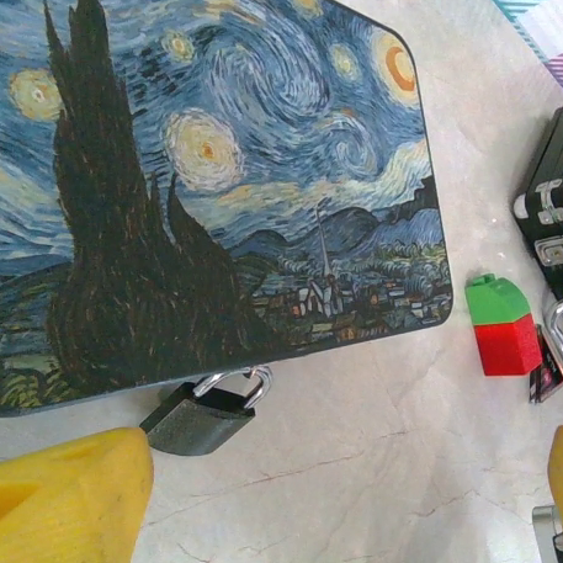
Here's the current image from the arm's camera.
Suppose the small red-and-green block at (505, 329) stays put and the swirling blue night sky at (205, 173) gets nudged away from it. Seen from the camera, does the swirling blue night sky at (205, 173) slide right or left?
Left.
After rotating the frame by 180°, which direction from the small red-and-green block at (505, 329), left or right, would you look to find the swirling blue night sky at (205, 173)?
Right.
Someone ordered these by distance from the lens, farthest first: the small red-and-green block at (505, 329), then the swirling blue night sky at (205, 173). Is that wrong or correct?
Correct.
